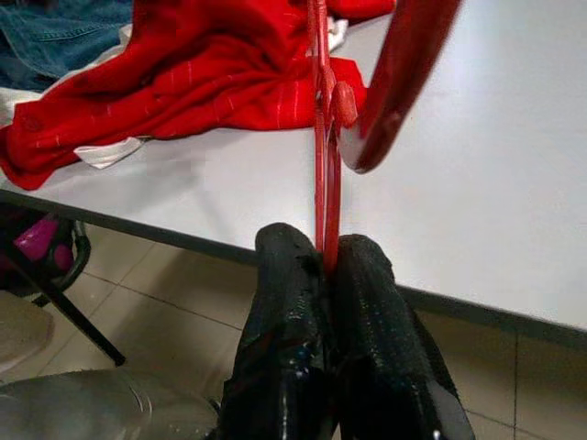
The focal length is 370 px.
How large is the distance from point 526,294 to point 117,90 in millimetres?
317

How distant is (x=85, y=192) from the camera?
28.4cm

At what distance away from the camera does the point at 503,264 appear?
17.7cm

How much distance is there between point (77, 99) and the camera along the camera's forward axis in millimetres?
300

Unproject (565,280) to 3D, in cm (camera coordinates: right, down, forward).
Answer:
(12.5, 2.9, 16.4)

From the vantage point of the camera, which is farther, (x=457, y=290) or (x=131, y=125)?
(x=131, y=125)

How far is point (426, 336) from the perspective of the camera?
0.209ft

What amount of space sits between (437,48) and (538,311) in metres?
0.154

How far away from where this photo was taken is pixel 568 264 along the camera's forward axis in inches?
6.68

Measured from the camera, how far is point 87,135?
0.300 m

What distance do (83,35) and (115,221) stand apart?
1.085 feet

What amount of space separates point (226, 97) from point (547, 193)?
0.803ft

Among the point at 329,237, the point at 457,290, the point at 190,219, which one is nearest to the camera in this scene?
the point at 329,237

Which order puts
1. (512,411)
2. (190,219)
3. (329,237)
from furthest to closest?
1. (512,411)
2. (190,219)
3. (329,237)

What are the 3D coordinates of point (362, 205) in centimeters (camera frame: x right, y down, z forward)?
(4.4, -0.7, 22.0)

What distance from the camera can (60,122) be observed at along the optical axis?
0.303 metres

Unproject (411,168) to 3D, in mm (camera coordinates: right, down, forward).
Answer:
(77, -31, 234)

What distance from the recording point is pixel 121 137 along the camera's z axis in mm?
308

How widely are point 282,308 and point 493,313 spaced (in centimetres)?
14.2

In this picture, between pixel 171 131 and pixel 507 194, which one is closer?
pixel 507 194

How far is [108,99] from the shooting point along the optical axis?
12.09 inches

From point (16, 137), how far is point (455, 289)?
341 mm

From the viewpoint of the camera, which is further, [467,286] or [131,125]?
[131,125]
